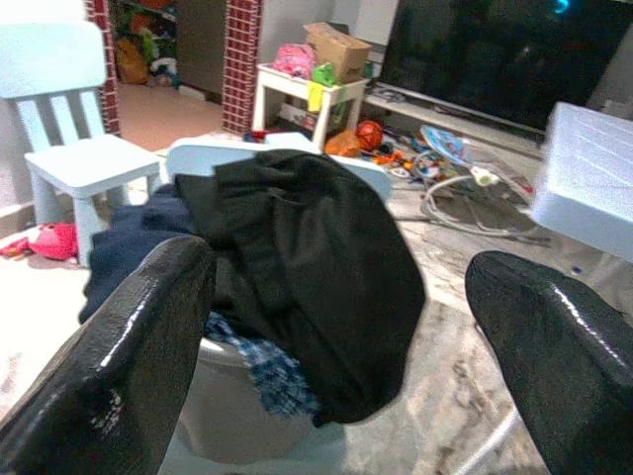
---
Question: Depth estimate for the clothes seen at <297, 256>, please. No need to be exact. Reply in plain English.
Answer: The depth of the clothes seen at <297, 256> is 39 cm.

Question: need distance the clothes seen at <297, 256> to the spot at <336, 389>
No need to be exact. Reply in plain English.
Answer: The straight-line distance between the clothes seen at <297, 256> and the spot at <336, 389> is 13 cm.

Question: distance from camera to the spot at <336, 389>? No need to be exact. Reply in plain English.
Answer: The spot at <336, 389> lies at roughly 38 cm from the camera.

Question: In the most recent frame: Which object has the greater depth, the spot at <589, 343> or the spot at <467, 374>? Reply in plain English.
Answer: Given the spot at <589, 343> and the spot at <467, 374>, the farther one from the lens is the spot at <467, 374>.

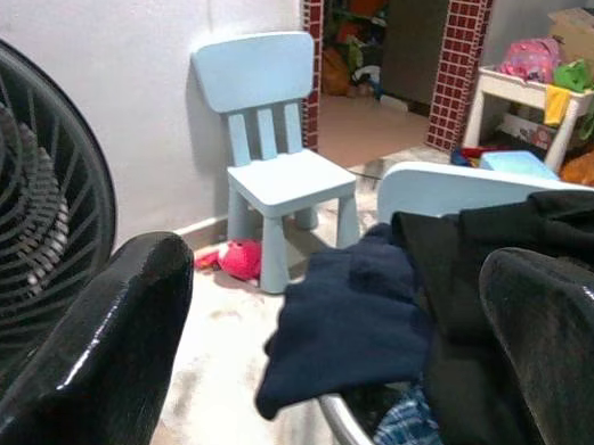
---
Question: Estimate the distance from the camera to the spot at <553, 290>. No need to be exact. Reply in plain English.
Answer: The spot at <553, 290> has a depth from the camera of 7 cm.

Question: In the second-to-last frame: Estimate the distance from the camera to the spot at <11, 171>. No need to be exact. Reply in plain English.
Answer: The scene depth at the spot at <11, 171> is 124 cm.

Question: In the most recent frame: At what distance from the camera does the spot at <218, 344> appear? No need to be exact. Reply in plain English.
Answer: From the lens, the spot at <218, 344> is about 118 cm away.

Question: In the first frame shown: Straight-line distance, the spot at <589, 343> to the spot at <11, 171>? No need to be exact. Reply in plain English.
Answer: Straight-line distance, the spot at <589, 343> to the spot at <11, 171>: 156 cm.

